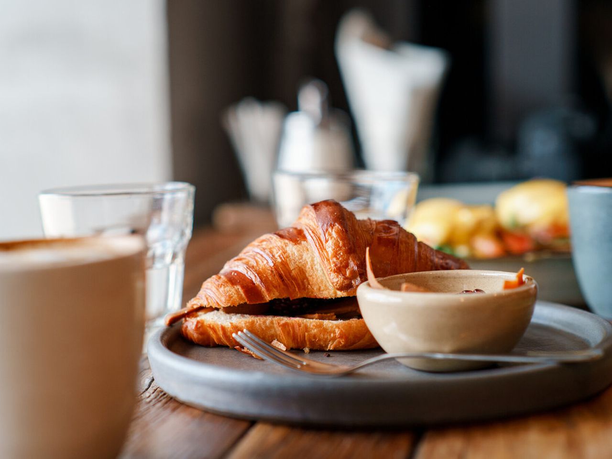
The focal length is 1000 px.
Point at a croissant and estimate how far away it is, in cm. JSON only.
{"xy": [306, 276], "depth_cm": 50.9}
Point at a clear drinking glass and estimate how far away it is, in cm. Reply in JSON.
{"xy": [131, 218], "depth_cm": 56.2}
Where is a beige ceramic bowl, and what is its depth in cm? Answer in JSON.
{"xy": [448, 314], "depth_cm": 42.9}
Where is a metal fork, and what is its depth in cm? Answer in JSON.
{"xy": [348, 369], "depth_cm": 43.6}
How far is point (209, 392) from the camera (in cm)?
43.2
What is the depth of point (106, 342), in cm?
37.6
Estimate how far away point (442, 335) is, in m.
0.43
